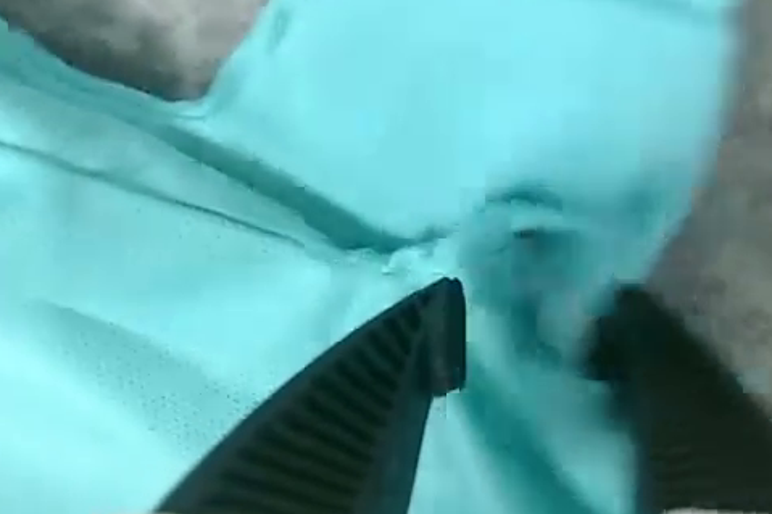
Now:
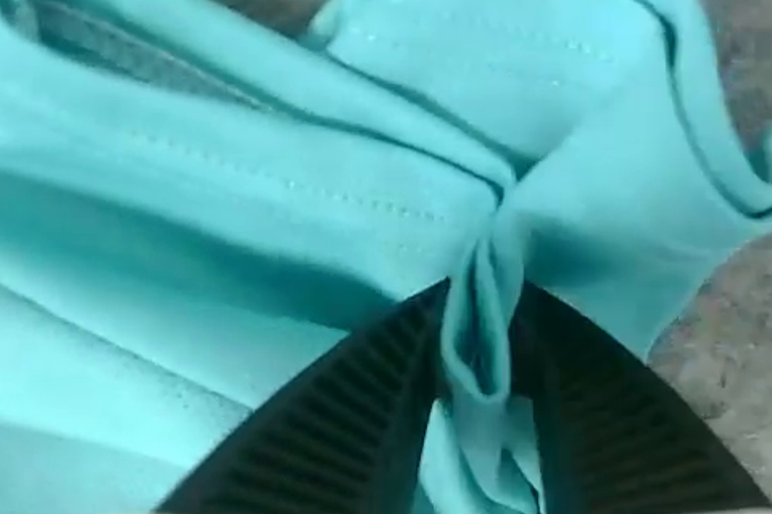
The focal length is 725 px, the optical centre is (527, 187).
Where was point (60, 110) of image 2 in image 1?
out of view
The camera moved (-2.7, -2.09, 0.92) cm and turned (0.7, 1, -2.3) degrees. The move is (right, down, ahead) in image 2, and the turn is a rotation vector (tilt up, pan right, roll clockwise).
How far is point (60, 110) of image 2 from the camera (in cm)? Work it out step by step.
In image 1: out of view, so can't triangulate
Estimated depth ≈ 10.8 cm
